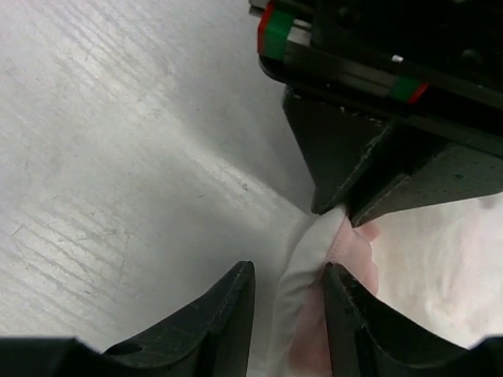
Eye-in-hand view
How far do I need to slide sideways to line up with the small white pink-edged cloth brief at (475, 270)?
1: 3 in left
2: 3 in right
2
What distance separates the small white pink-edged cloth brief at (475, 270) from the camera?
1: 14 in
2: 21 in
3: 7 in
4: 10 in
3
